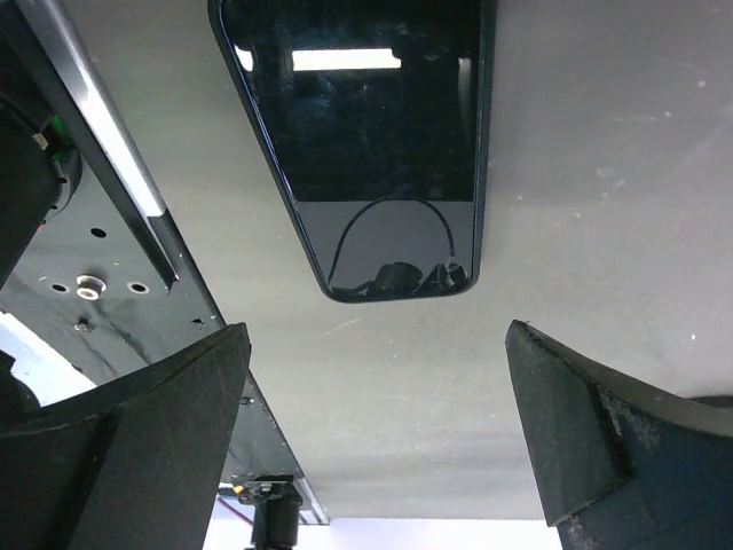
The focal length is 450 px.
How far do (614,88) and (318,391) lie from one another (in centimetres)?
28.0

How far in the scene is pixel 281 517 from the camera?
597 millimetres

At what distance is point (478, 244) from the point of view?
19.0 cm

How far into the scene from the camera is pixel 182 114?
0.154 metres

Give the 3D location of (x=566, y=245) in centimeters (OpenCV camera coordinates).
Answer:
(9.0, -1.4, 20.6)

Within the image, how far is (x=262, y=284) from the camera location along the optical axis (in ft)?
0.772

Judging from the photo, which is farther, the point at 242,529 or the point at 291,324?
the point at 242,529

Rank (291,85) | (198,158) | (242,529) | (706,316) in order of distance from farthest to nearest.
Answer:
(242,529), (706,316), (198,158), (291,85)

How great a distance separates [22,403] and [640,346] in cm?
31.2

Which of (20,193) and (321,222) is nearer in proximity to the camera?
(20,193)

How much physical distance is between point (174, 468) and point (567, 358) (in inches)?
3.65

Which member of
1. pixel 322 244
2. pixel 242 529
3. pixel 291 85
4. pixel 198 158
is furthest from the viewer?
pixel 242 529

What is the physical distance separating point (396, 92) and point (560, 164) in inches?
2.91

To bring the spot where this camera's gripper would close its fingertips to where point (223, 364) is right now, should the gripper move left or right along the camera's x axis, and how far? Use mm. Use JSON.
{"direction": "left", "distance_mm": 43}

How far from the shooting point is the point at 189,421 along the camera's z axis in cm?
10.4

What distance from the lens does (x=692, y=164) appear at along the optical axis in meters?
0.168

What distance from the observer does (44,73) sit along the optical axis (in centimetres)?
14.1

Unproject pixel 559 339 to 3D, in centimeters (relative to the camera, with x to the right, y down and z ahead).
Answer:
(11.6, 4.0, 27.7)

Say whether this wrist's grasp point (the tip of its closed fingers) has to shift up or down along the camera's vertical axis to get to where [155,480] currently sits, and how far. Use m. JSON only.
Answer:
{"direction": "down", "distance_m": 0.022}

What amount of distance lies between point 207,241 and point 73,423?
14.9 cm

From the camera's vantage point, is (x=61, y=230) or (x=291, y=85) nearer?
(x=291, y=85)

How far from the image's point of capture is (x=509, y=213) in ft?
0.625

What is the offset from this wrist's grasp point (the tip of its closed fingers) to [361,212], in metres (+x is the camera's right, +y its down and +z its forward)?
(-0.005, -0.044, 0.026)

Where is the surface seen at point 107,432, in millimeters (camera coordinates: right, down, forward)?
(-44, 26, 73)

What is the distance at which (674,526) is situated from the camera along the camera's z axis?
0.220 ft

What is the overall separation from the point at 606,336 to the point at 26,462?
288mm

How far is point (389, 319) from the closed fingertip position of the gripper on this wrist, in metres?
0.113
